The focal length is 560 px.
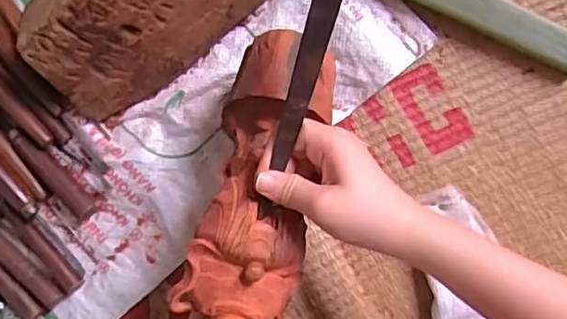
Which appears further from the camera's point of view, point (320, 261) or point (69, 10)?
point (320, 261)

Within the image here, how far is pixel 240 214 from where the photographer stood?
37.5 centimetres

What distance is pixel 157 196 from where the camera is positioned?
1.711 ft

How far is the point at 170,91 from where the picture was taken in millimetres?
513

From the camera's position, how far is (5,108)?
20.19 inches

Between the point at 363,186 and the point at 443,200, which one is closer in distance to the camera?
the point at 363,186

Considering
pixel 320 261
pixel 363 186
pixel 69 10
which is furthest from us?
pixel 320 261

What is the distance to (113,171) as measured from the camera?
1.752 feet

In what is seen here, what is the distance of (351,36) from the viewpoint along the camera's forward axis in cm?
48.1

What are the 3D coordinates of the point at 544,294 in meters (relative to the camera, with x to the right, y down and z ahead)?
(0.146, 0.075, 0.318)

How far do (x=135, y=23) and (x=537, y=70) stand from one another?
34.5 cm

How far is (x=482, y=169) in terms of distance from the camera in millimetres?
489

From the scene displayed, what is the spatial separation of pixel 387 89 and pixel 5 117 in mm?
353

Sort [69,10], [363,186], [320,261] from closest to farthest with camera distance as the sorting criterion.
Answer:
[363,186], [69,10], [320,261]

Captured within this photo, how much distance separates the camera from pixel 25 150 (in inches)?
20.84

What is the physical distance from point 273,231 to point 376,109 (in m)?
0.177

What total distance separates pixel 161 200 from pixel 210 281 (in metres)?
0.166

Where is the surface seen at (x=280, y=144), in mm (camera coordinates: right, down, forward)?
(-2, -10, 372)

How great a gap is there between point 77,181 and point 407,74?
321mm

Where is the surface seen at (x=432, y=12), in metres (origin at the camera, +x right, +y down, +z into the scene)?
(0.129, -0.127, 0.479)

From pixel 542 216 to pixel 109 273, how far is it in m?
0.394

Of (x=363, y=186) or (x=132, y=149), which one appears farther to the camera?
(x=132, y=149)

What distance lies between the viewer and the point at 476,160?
19.28 inches
